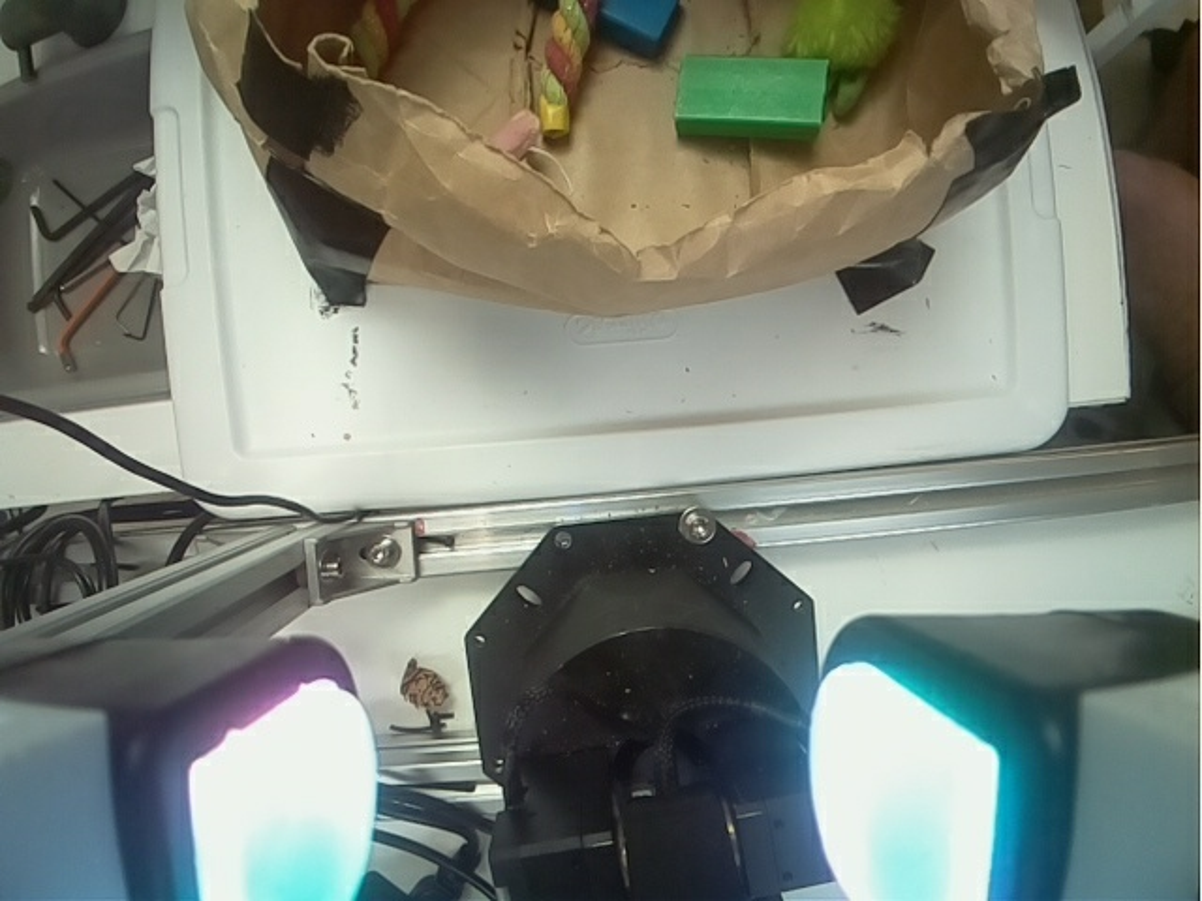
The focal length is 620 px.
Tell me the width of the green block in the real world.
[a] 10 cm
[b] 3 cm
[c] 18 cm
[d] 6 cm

b

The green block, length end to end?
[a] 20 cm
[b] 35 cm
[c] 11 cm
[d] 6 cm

d

